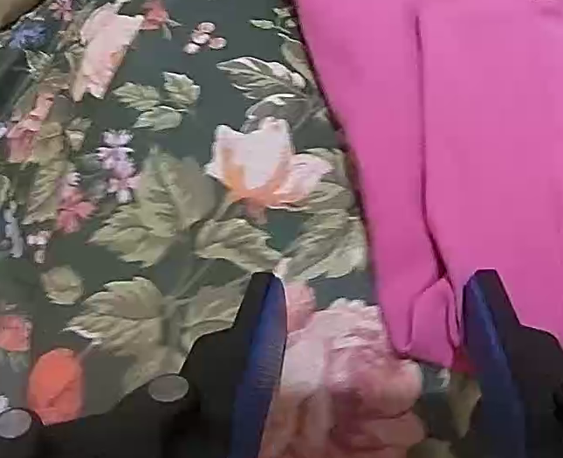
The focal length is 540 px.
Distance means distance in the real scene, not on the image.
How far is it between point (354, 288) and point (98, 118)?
107mm

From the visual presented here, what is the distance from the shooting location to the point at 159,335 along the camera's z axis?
14.2 centimetres

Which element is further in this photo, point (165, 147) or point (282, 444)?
point (165, 147)

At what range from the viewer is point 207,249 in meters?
0.148

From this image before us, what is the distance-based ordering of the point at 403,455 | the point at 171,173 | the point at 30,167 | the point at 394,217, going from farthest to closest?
1. the point at 30,167
2. the point at 171,173
3. the point at 394,217
4. the point at 403,455

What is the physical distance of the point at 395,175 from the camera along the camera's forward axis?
13.9cm

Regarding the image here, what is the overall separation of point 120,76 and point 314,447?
0.136 m

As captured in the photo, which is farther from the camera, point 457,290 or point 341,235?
point 341,235

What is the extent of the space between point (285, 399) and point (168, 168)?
0.078m

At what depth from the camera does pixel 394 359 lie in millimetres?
124

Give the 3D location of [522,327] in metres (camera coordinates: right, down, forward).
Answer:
(0.044, 0.020, 0.092)

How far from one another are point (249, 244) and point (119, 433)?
7.7 centimetres

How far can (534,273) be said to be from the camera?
12.2 cm

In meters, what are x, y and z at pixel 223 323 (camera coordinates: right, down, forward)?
(-0.015, 0.025, 0.138)

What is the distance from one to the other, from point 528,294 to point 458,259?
0.020 metres

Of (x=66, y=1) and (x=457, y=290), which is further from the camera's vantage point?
(x=66, y=1)

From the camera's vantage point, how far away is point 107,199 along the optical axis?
164mm

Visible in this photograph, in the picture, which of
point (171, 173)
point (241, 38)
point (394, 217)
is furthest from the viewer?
point (241, 38)

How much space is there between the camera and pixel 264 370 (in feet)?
0.334

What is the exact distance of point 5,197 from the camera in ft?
0.814

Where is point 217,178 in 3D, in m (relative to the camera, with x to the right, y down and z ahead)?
(-0.019, -0.014, 0.157)

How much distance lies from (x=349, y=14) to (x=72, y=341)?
5.28 inches

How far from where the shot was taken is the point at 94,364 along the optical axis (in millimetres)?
145
